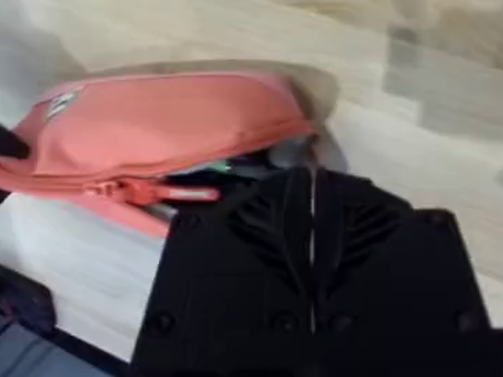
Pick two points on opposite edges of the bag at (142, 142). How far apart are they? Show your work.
Real span ~ 9.4 cm
Endpoints: (140, 76), (147, 232)
Span in the image = sqrt((147 - 140)**2 + (232 - 76)**2) = 156 px
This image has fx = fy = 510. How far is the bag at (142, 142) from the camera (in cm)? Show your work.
Depth = focal length * real span / span in the image = 510 * 9.4 / 156 = 30.7 cm
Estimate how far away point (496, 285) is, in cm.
32.9
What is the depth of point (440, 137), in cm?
29.1
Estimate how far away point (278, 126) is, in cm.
26.8
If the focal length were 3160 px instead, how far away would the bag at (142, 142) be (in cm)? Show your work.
Depth = focal length * real span / span in the image = 3160 * 9.4 / 156 = 190.4 cm
